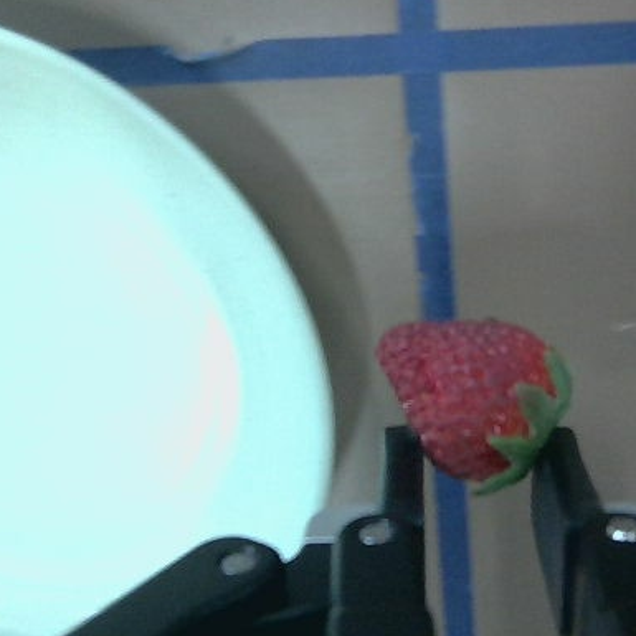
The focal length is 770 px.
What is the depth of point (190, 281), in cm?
20.5
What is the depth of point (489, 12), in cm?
18.5
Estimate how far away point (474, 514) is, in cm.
22.9
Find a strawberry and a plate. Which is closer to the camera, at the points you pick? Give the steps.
Strawberry: pixel (483, 389), depth ≈ 15.7 cm
Plate: pixel (108, 392), depth ≈ 22.0 cm
Comparison: 15.7 < 22.0
Closer to the camera: strawberry
